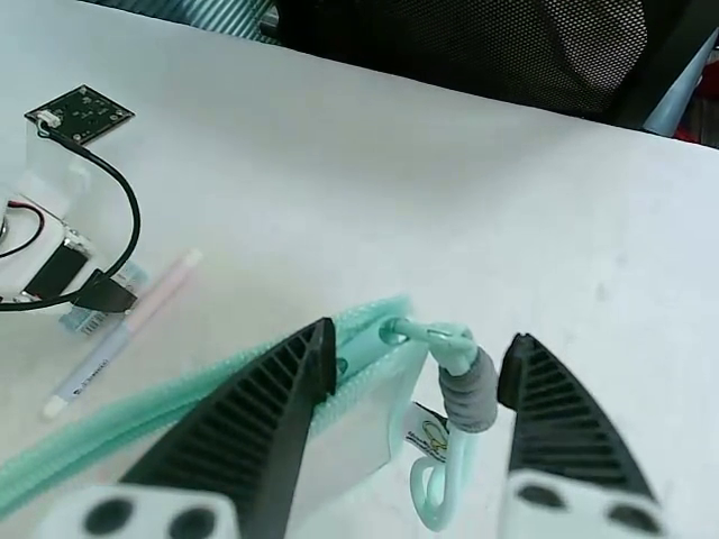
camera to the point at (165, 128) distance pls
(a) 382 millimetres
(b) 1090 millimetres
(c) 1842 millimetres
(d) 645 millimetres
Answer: a
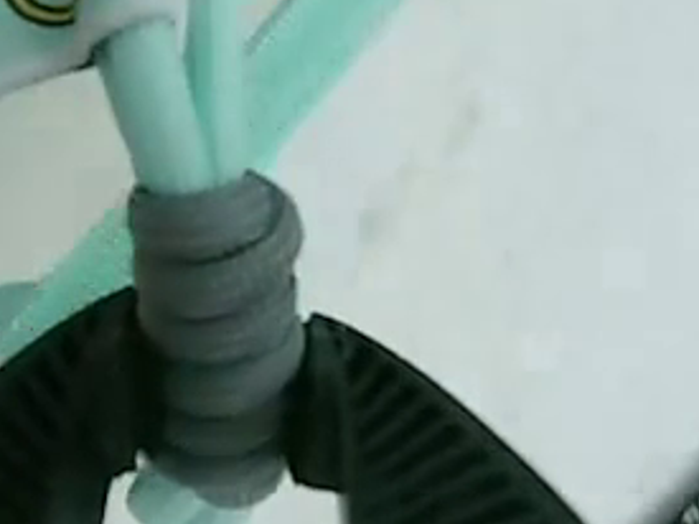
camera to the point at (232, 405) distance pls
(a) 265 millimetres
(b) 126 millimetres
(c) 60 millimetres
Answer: b
